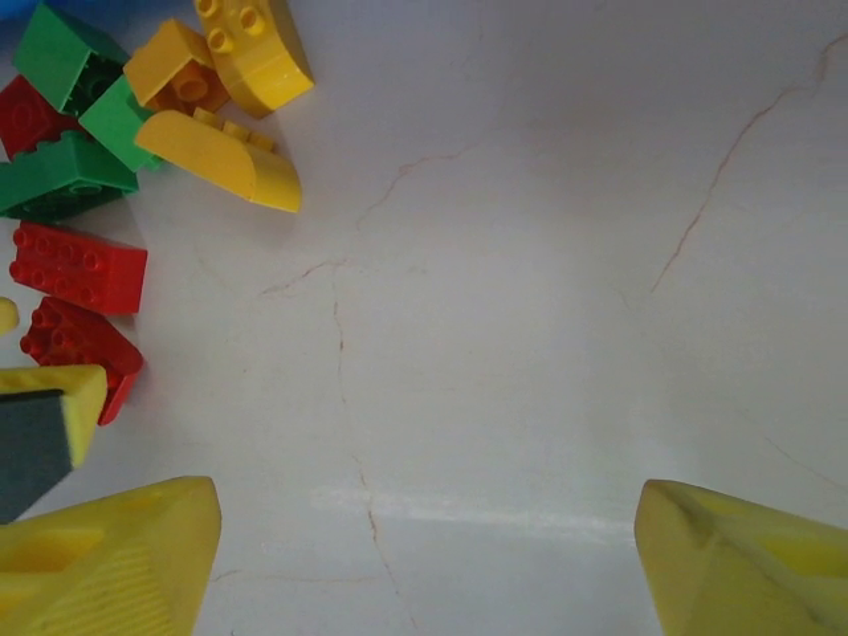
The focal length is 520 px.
From one end to the other, the curved yellow brick at pixel (240, 164) is roughly 0.063 m.
The span of the curved yellow brick at pixel (240, 164) from edge to edge is 0.024 m.
The Euclidean distance from the curved yellow brick at pixel (240, 164) to the green brick at pixel (72, 175) measures 0.088 m.
